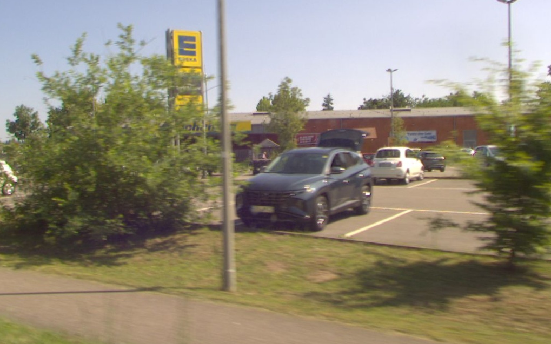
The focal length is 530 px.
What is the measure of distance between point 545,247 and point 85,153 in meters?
8.16

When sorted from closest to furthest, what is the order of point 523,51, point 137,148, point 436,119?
1. point 523,51
2. point 137,148
3. point 436,119

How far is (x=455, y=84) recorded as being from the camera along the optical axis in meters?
6.81

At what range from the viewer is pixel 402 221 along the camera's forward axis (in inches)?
485

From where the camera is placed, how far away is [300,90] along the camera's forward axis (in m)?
25.0

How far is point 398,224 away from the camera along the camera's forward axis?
11986 millimetres

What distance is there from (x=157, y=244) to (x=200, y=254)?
1.21 metres

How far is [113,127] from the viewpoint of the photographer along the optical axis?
10.5m

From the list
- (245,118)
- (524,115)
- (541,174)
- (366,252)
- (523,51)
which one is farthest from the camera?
(245,118)

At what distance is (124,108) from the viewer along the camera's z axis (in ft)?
37.1

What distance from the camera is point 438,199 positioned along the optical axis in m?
16.6

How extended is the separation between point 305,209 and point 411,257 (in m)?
2.70

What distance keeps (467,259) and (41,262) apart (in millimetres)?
6842

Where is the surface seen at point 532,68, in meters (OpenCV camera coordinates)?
(2.98, -1.17, 6.40)

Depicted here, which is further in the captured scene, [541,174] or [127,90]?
[127,90]

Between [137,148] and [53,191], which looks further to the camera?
[53,191]

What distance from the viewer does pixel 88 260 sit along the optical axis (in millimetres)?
9258

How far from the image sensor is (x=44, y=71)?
9841 mm

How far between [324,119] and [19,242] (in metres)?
53.1

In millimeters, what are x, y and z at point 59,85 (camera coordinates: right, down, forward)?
(-4048, -1560, 9644)

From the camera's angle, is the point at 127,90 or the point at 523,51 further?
the point at 127,90

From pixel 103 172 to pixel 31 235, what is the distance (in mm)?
2764

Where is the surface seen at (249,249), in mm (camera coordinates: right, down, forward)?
(-464, 1283, 9218)
